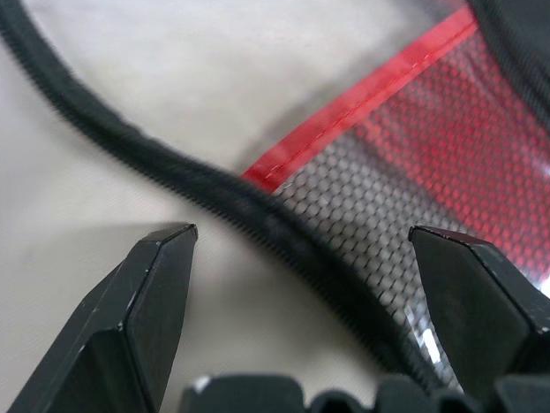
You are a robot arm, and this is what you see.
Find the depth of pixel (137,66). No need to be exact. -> 12 centimeters
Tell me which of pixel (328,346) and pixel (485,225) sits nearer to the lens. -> Pixel (328,346)
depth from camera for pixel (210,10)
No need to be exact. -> 14 centimeters
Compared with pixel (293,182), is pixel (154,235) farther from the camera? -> Nope
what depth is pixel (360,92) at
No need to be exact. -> 13 centimeters
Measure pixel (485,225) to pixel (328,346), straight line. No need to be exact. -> 7 centimeters
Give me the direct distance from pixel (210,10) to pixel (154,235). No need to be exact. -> 10 centimeters
